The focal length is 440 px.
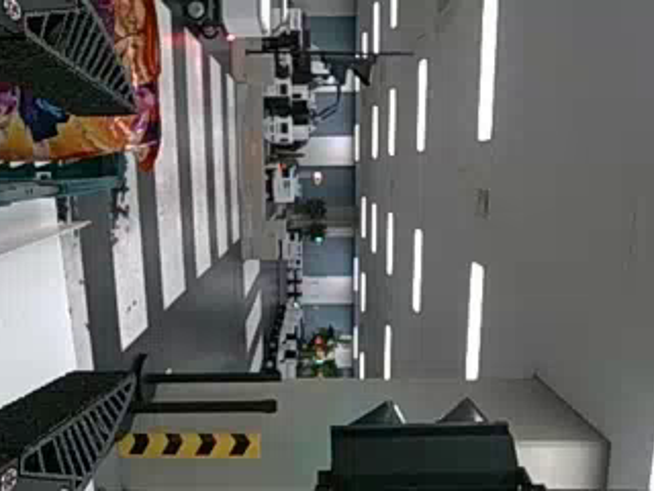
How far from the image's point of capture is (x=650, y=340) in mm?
2210

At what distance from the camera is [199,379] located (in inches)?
109.74

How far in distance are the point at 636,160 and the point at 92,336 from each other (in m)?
2.857

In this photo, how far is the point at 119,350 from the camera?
2.462 m

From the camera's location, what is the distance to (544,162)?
3.142 meters

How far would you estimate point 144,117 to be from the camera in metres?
0.406

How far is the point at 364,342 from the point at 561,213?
981.4cm

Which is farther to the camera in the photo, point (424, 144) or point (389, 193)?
point (389, 193)

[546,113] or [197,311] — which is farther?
[197,311]

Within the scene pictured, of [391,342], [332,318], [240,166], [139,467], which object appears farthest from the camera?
[332,318]

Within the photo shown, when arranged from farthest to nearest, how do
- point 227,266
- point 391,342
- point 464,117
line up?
point 391,342
point 227,266
point 464,117

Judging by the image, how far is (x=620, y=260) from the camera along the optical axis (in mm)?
2413

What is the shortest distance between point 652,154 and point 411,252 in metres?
4.863

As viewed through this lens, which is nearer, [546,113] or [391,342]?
[546,113]

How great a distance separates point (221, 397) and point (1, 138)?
298.7cm

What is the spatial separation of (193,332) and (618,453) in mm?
3181

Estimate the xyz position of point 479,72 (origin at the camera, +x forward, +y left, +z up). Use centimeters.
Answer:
(429.0, -144.5, 165.1)

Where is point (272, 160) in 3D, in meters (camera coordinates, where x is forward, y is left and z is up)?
(9.567, 1.187, 1.840)

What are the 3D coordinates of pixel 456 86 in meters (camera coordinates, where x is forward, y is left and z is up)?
(4.946, -1.421, 1.748)

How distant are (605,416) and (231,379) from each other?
2166 millimetres

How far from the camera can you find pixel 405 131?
745.2 cm

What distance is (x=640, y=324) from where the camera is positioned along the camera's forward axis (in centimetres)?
226.7

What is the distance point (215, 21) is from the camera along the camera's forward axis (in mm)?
3939
